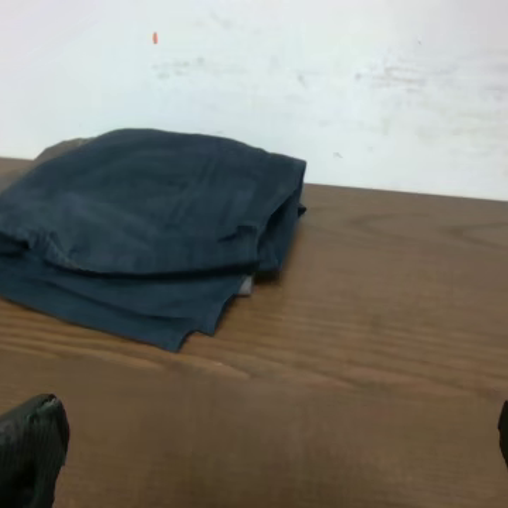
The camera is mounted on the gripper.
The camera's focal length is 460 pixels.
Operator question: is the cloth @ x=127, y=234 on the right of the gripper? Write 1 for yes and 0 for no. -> 0
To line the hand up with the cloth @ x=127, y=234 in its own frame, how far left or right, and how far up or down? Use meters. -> Left: 0.127 meters, down: 0.075 meters.
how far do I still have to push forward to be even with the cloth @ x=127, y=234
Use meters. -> 0.266 meters.
